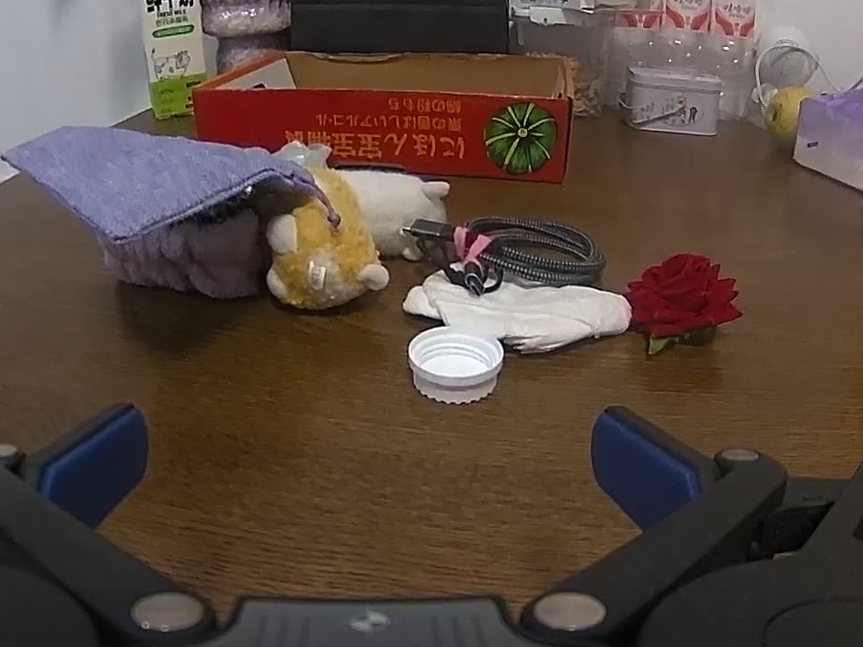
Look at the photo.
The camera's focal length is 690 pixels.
- The white bottle cap seen at (454, 364) is how far from the camera?
- 286 millimeters.
- Find the real distance, not the image one, between the yellow plush toy seen at (326, 265) and the red cardboard box seen at (428, 115).
- 247 millimeters.
- From this photo, how wide is the white bottle cap seen at (454, 364)?
- 39 millimeters.
- i need the depth for the yellow plush toy seen at (326, 265)
- 334 millimeters.
